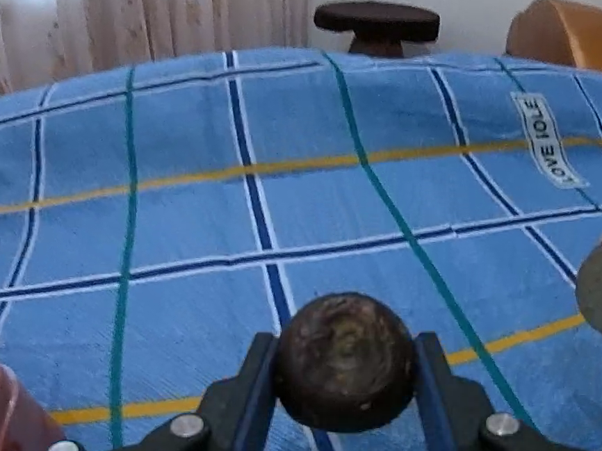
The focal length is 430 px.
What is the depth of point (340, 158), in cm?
28.4
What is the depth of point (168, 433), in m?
0.072
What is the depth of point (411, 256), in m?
0.221
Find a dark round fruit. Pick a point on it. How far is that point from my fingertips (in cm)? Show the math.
Where the fingertips would meet: pixel (344, 348), depth: about 13.1 cm
Dark round fruit: pixel (343, 375), depth: about 10.2 cm
Forward = object depth - fingertip depth = 10.2 - 13.1 = -2.9 cm
Right of the fingertips: about 0.0 cm
Down from the fingertips: about 0.0 cm
Total distance = sqrt(forward^2 + right^2 + down^2) = sqrt((-2.9)^2 + 0.0^2 + 0.0^2) = 2.9 cm
